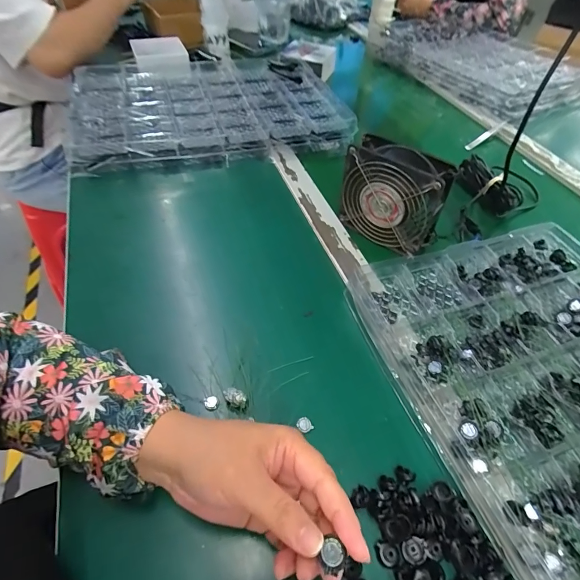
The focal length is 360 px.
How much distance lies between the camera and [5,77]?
76.3 centimetres

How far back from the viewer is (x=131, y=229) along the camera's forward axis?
49.0 centimetres

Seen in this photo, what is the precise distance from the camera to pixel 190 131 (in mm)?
586

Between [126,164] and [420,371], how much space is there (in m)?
0.49

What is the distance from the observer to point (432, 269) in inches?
16.48

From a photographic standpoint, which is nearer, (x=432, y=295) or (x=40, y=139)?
(x=432, y=295)

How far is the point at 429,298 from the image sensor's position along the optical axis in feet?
1.30

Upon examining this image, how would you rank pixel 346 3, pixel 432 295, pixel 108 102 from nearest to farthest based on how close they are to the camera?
1. pixel 432 295
2. pixel 108 102
3. pixel 346 3

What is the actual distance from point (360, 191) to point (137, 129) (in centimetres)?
36.1

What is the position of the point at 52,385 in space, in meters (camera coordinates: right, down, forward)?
(-0.169, 0.068, 0.258)

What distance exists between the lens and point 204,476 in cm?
20.6

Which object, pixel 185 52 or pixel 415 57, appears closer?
pixel 185 52

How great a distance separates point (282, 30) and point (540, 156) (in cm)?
76.1

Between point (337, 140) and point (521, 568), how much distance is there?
22.80 inches

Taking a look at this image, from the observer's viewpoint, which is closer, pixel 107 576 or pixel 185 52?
pixel 107 576

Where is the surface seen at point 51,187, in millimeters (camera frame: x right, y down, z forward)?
(-596, -255, 906)

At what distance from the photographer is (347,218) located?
500 mm

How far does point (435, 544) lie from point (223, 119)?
2.051 ft

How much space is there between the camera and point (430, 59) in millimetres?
872

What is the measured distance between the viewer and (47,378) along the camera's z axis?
261 mm

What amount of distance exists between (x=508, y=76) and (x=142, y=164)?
0.80 meters

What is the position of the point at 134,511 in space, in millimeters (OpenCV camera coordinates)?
(-119, 170, 277)

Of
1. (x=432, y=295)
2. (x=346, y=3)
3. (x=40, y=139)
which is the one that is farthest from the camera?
(x=346, y=3)
